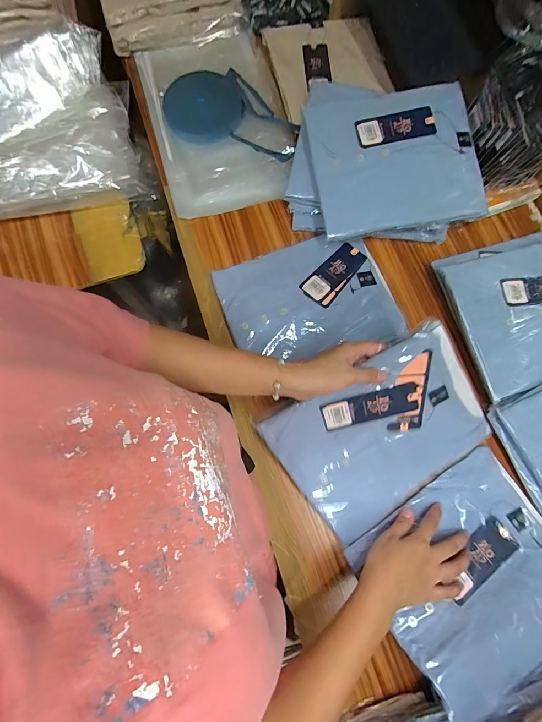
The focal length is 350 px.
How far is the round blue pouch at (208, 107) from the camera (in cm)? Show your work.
Edges: (162, 107), (245, 107)
True span ≈ 14.6 cm
Apparent span = 245 - 162 = 83 px
Distance from the camera = focal length · true span / apparent span = 350 · 14.6 / 83 = 61.6 cm
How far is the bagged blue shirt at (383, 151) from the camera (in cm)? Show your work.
Edges: (311, 172), (475, 151)
True span ≈ 25.2 cm
Apparent span = √((475 - 311)² + (172 - 151)²) = 165 px
Distance from the camera = focal length · true span / apparent span = 350 · 25.2 / 165 = 53.5 cm
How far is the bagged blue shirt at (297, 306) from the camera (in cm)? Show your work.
Edges: (230, 333), (385, 280)
True span ≈ 25.7 cm
Apparent span = √((385 - 230)² + (333 - 280)²) = 164 px
Distance from the camera = focal length · true span / apparent span = 350 · 25.7 / 164 = 54.8 cm
